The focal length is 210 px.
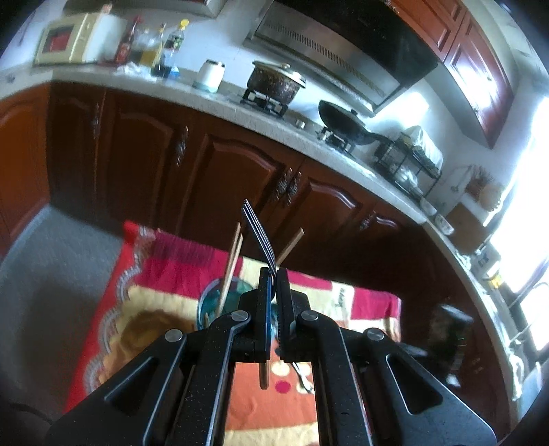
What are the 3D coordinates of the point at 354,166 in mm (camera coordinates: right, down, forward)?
(315, -220, 742)

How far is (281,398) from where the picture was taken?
0.303m

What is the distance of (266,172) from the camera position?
0.752 metres

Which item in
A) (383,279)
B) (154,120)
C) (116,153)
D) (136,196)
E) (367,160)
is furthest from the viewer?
(367,160)

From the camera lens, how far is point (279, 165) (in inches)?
29.06

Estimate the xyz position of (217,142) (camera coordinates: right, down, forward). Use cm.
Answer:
(-18.2, -28.0, 66.4)

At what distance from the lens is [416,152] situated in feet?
3.449

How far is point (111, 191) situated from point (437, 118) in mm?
2083

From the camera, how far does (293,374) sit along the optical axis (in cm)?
35.5

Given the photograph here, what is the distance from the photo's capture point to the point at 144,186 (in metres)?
0.739

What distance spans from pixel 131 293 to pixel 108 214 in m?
0.717

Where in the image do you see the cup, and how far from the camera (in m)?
(211, 298), 0.286 m

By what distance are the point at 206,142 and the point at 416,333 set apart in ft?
4.033

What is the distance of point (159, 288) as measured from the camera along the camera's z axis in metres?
0.369

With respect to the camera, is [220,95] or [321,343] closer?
[321,343]

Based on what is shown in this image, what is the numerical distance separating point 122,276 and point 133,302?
65 millimetres

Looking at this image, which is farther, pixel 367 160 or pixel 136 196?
pixel 367 160

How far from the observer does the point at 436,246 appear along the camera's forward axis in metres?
0.830

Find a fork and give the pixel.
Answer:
(259, 236)
